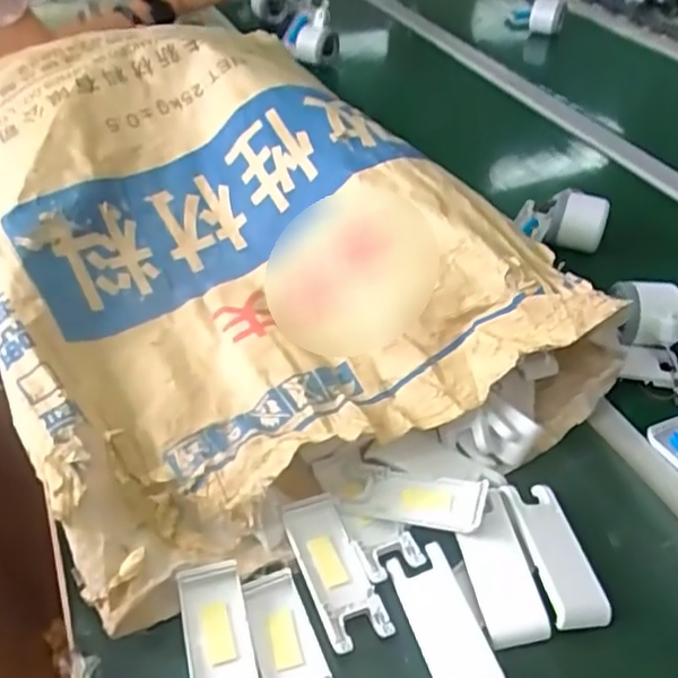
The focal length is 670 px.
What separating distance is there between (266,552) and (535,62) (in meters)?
1.202

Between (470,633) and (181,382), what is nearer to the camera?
(470,633)

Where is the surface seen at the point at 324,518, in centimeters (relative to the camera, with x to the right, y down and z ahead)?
(-1.0, 12.8, 48.1)

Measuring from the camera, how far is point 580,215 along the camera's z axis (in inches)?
28.37

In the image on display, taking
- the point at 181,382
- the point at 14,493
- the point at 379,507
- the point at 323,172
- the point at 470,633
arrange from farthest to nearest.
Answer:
the point at 14,493, the point at 323,172, the point at 181,382, the point at 379,507, the point at 470,633

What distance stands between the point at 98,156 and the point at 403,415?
40.5 centimetres

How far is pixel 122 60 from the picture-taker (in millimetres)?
732

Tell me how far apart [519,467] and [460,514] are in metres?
0.092

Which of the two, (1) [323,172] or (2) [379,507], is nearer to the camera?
(2) [379,507]

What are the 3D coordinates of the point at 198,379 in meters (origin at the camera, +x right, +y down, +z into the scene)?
(-0.114, 0.032, 0.544)

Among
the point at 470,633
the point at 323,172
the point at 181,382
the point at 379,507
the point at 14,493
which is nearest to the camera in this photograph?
the point at 470,633

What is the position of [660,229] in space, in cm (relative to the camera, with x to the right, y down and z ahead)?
(36.1, -12.2, 75.5)

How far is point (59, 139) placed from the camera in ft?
2.153

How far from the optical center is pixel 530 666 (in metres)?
0.411

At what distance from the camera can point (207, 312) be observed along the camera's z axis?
0.590 meters

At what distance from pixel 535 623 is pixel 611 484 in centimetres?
13.7

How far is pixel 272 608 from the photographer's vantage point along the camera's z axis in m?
0.436

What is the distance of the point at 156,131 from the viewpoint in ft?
2.277

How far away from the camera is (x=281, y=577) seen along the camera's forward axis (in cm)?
44.6

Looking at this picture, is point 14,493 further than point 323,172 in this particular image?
Yes

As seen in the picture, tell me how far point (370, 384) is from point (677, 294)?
300mm

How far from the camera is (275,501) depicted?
1.460 ft

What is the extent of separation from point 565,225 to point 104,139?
1.598 ft
